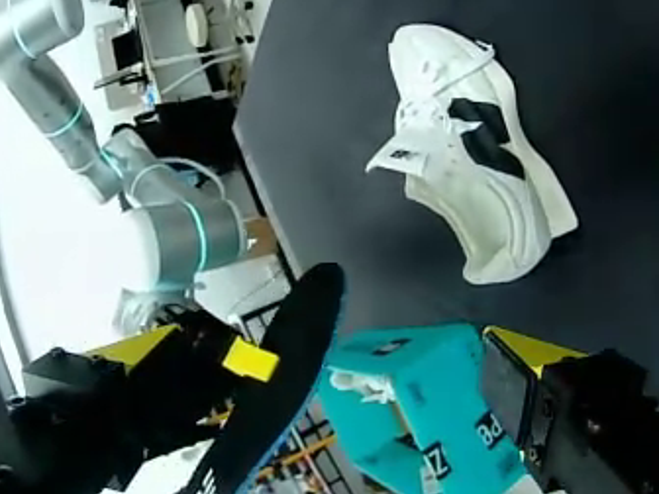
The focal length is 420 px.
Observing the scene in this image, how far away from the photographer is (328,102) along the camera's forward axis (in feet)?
2.219

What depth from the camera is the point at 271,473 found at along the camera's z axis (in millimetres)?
2656

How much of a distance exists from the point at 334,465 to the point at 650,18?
12.540ft

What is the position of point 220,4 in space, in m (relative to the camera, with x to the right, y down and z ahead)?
(-0.971, -2.074, 3.070)

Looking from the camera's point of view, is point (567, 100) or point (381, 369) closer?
point (567, 100)

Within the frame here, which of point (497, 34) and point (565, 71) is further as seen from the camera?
point (497, 34)

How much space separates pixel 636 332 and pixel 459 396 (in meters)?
0.264

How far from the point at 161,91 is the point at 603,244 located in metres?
3.554

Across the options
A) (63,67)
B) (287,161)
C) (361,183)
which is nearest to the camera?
(361,183)

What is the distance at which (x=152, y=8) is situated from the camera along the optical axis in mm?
3510

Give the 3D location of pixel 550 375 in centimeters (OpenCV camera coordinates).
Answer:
(4.4, 2.8, 7.3)

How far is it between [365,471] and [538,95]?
0.785 metres

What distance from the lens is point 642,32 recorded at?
222 mm

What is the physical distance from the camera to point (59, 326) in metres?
2.853

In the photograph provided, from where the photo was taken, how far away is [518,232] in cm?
33.8

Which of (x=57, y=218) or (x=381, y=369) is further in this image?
(x=57, y=218)

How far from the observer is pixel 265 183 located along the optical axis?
112.8 centimetres

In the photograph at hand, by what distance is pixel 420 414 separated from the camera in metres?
0.505

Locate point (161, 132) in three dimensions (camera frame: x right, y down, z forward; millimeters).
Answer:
(-975, -635, 2188)

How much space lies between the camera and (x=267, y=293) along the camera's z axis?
3.530 m

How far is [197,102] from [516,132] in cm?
248.3

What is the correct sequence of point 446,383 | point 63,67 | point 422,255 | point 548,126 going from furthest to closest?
1. point 63,67
2. point 422,255
3. point 446,383
4. point 548,126

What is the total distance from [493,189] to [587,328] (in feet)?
0.676
